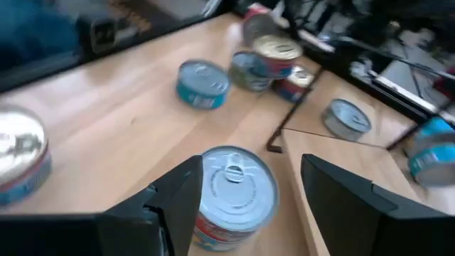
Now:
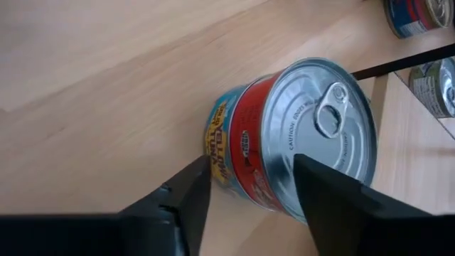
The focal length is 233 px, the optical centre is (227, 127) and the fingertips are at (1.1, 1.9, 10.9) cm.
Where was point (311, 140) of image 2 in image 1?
[228, 188]
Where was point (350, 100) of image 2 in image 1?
[245, 159]
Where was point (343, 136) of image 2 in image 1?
[249, 178]
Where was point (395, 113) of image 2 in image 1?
[301, 149]
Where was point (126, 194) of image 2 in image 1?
out of view
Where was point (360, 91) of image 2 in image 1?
[250, 152]
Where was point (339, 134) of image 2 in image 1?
[245, 178]
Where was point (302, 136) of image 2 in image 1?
[220, 188]
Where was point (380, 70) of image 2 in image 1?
[278, 131]
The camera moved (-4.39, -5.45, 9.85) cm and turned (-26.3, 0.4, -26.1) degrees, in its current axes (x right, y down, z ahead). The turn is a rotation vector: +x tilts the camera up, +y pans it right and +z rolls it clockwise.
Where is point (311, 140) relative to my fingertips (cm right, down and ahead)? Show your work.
Match in image 1: (228, 188)
Lens distortion: small
With the camera's turn undone = (228, 188) rotated by (26.3, -0.4, 26.1) degrees = (224, 77)
Parallax in x = 224 - 311 = -87 px
Pixels from centre = 224 - 227 = -3 px
Depth = (focal length * move right - pixels from centre * move ahead) / parallax = (233 * (-4.39) - (-3) * 9.85) / (-87) = (-1022.87 - (-29.55)) / (-87) = -993.32 / (-87) = 11.4 cm
Right of the camera = (x - centre x) * depth / focal length = (311 - 227) * 11.4 / 233 = 4.1 cm
Down from the camera = (y - centre y) * depth / focal length = (140 - 127) * 11.4 / 233 = 0.6 cm
From the fingertips = (right, down, depth) - fingertips = (4.1, 0.6, 11.4) - (1.1, 1.9, 10.9) = (3.0, -1.3, 0.5) cm
Would closing now pinch that exact spot? maybe
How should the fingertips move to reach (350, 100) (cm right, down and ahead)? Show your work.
Match in image 1: (245, 159)
Lens distortion: small
With the camera's turn undone = (245, 159) rotated by (26.3, -0.4, 26.1) degrees = (252, 58)
Parallax in x = 252 - 350 = -98 px
Pixels from centre = 252 - 227 = 25 px
Depth = (focal length * move right - pixels from centre * move ahead) / parallax = (233 * (-4.39) - 25 * 9.85) / (-98) = (-1022.87 - 246.25) / (-98) = -1269.12 / (-98) = 13.0 cm
Right of the camera = (x - centre x) * depth / focal length = (350 - 227) * 13.0 / 233 = 6.9 cm
Down from the camera = (y - centre y) * depth / focal length = (100 - 127) * 13.0 / 233 = -1.5 cm
From the fingertips = (right, down, depth) - fingertips = (6.9, -1.5, 13.0) - (1.1, 1.9, 10.9) = (5.8, -3.4, 2.1) cm
Would closing now pinch that exact spot? no
